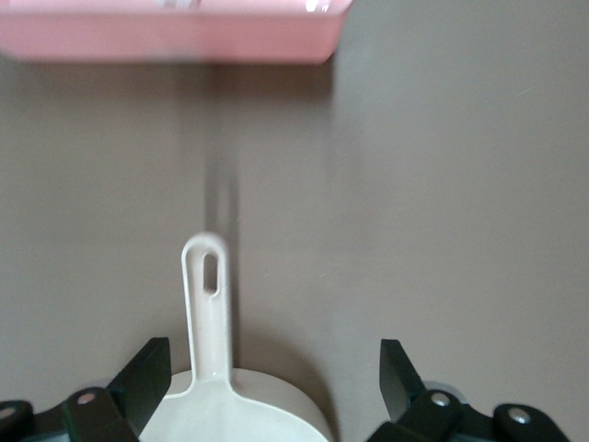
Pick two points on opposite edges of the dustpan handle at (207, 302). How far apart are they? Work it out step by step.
Actual span ≈ 12.6 cm
Edges: (202, 233), (214, 379)
Span in pixels = √((214 − 202)² + (379 − 233)²) = 146 px
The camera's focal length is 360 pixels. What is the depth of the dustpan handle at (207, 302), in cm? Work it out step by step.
Depth = focal length × actual span / span in pixels = 360 × 12.6 / 146 = 31.1 cm
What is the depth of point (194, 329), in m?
0.29
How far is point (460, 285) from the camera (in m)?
0.32
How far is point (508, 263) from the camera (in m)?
0.32
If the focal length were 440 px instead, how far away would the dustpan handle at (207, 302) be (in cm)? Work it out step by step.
Depth = focal length × actual span / span in pixels = 440 × 12.6 / 146 = 38.0 cm
